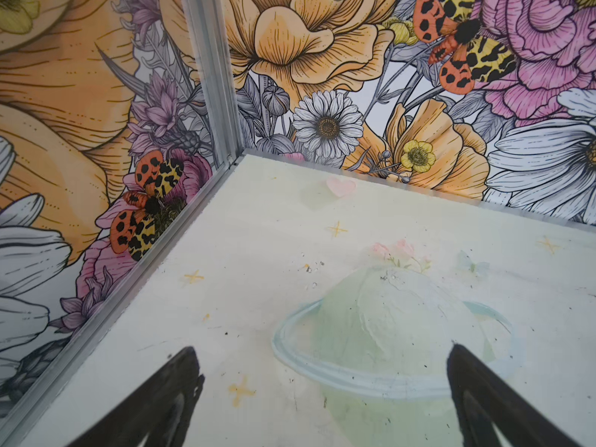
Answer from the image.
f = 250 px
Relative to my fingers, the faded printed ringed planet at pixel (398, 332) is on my right.
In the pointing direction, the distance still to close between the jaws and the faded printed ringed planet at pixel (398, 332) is 13.8 centimeters.
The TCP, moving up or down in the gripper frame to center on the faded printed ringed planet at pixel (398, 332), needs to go 14.6 centimeters down.
